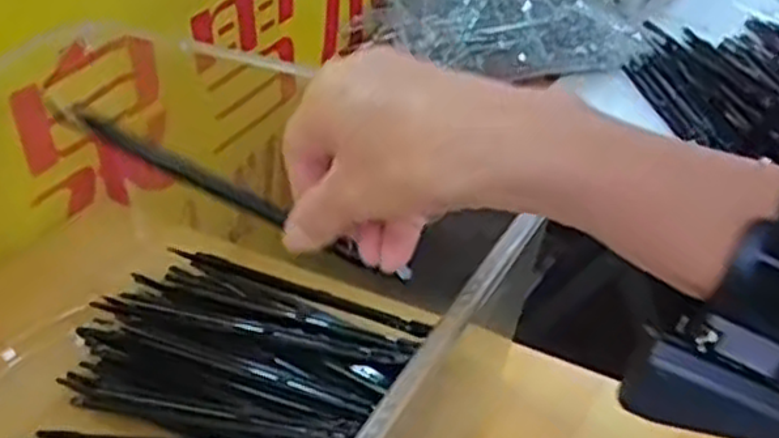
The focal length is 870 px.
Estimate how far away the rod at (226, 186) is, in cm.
38.9
